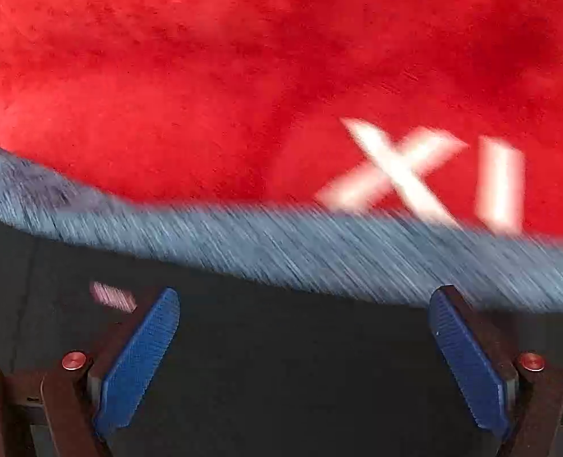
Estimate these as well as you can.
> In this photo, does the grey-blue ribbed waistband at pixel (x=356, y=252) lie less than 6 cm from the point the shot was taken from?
no
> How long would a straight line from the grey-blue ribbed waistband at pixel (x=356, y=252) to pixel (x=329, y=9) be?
roughly 10.0 cm
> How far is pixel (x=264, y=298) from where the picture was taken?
roughly 14.3 cm
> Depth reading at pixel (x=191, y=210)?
roughly 15.2 cm
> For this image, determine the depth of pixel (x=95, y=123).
roughly 19.5 cm
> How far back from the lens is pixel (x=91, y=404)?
roughly 6.5 cm
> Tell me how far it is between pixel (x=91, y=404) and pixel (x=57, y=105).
roughly 21.4 cm
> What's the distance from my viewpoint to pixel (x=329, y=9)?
roughly 12.0 cm
